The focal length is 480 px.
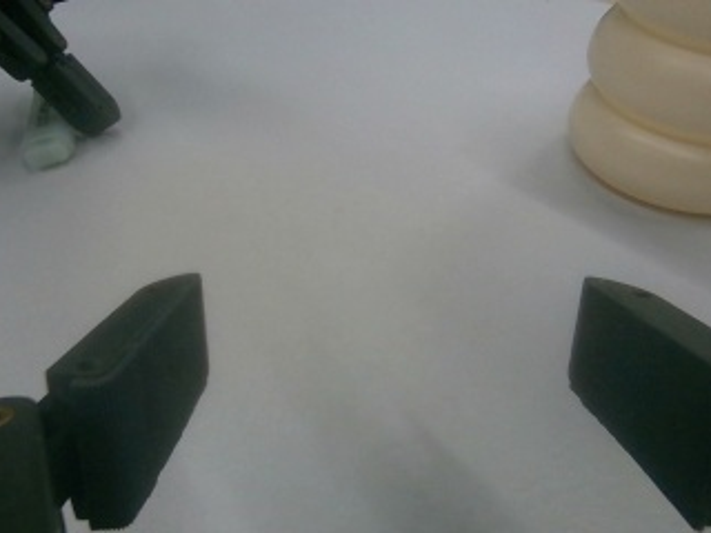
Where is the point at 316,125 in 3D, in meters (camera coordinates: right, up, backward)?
(-0.022, 0.081, -0.276)

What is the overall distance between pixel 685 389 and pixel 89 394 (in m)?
0.08

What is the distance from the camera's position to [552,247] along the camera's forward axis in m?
0.20

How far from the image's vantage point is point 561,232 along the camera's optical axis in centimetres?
21.1

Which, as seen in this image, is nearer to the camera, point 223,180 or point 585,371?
point 585,371

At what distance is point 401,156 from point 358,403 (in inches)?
5.49

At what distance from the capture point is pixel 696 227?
0.686 feet

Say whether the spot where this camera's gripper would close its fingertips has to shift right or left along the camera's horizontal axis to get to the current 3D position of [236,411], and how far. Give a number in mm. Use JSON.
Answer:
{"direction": "left", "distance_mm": 46}

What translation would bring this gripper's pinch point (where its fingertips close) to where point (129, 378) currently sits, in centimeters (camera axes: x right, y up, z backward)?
(-3.8, -0.9, 4.6)

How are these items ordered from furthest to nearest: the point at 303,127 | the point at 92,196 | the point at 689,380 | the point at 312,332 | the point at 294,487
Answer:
1. the point at 303,127
2. the point at 92,196
3. the point at 312,332
4. the point at 294,487
5. the point at 689,380

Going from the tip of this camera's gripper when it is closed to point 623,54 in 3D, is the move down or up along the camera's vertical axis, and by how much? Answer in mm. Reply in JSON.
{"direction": "up", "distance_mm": 90}

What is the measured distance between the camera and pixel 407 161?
250mm

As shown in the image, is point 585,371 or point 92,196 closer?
point 585,371

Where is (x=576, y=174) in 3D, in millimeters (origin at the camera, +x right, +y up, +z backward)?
(107, 45, -237)

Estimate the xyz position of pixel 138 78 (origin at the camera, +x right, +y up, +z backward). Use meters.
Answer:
(-0.149, 0.129, -0.326)

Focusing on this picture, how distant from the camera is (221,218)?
22.6 centimetres

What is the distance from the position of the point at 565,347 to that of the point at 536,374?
16 millimetres

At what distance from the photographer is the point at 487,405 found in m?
0.16

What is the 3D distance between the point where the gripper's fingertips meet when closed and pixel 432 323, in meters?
0.07

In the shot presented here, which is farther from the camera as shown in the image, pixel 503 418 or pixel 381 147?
pixel 381 147

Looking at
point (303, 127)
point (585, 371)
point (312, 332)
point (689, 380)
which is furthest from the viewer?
point (303, 127)

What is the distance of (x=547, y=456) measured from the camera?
0.15 meters

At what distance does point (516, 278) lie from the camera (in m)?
0.19

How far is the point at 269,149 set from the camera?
0.857 feet

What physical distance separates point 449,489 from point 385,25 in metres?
0.33

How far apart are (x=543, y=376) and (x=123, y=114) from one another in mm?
278

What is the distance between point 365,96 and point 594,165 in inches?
5.47
